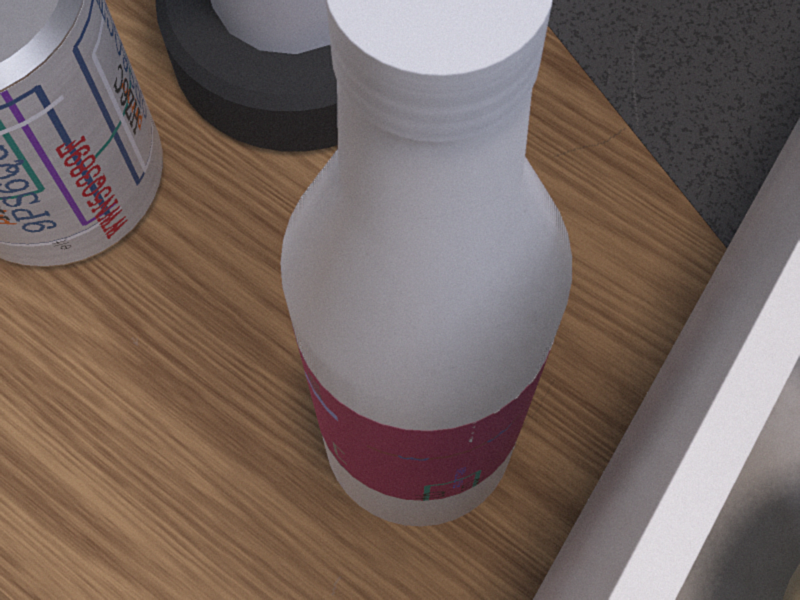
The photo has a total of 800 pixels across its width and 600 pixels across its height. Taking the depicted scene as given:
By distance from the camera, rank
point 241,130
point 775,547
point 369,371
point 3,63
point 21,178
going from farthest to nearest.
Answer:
point 241,130, point 775,547, point 21,178, point 3,63, point 369,371

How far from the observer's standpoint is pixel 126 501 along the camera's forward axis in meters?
0.355

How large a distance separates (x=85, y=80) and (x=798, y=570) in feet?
0.735

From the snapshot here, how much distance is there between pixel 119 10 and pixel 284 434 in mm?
174

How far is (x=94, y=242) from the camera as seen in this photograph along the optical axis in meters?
0.373

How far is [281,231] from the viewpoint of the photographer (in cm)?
38.9

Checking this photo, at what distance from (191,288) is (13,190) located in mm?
72

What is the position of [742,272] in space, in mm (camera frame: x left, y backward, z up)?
(-68, -226, 5)

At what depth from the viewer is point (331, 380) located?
9.30 inches

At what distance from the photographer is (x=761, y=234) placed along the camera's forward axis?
23.4cm

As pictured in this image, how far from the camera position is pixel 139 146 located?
0.362 metres

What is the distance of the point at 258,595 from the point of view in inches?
13.57

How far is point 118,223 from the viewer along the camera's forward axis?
0.374m

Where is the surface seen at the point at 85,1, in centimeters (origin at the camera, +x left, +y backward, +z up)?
(8.2, -29.9, 7.8)

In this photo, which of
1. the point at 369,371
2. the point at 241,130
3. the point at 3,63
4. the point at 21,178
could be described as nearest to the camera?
the point at 369,371

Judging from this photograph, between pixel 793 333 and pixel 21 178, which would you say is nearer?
pixel 793 333

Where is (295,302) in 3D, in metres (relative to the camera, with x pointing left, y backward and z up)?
(0.021, -0.226, -0.001)

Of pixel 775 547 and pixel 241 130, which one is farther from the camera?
pixel 241 130

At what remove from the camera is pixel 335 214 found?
0.657 ft

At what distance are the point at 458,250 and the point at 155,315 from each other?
0.207 metres

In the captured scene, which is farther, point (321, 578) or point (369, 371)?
point (321, 578)

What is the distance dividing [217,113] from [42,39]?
0.332ft

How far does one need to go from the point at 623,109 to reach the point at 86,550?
23.4 centimetres
